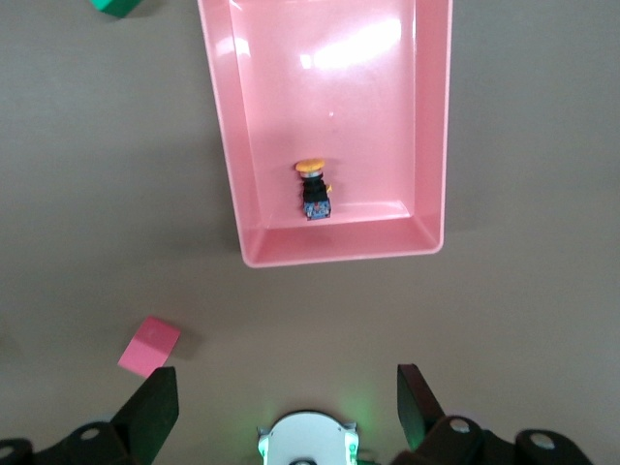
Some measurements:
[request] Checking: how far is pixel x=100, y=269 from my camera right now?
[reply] ~57.7 cm
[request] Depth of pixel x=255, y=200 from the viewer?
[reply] ~52.5 cm
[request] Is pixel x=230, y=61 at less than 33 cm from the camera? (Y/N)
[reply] N
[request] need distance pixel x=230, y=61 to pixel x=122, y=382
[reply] ~57.2 cm
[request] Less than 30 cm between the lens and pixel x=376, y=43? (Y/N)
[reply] N
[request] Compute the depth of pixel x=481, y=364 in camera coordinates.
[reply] ~63.7 cm
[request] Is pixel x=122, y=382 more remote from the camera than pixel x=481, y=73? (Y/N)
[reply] Y
